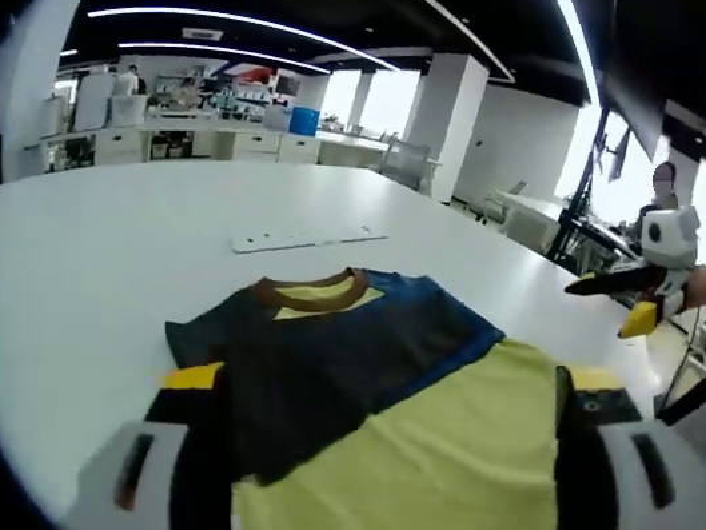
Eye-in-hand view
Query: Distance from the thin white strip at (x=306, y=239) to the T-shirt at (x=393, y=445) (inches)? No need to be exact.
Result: About 13 in
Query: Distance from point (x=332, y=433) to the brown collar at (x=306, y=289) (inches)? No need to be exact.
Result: About 7 in
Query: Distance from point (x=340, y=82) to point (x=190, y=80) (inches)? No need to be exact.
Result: About 147 in
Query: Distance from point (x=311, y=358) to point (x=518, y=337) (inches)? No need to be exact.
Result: About 11 in
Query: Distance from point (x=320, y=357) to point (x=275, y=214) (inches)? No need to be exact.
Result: About 14 in
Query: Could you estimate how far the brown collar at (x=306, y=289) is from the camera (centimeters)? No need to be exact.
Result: About 32 cm
